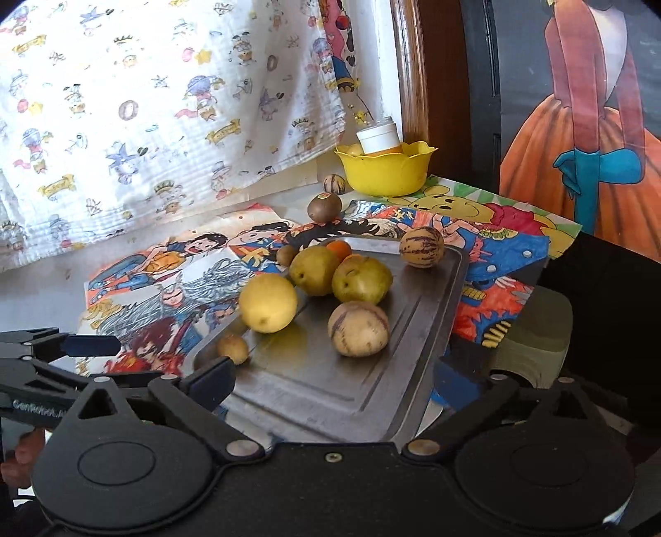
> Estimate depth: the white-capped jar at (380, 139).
~55 centimeters
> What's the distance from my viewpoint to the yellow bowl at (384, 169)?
~55 centimeters
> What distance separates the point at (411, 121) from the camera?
~65 centimeters
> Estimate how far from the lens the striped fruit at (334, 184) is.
~65 centimeters
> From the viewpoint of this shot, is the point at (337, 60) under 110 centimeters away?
Yep
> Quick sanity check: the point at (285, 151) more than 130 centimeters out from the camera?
Nope
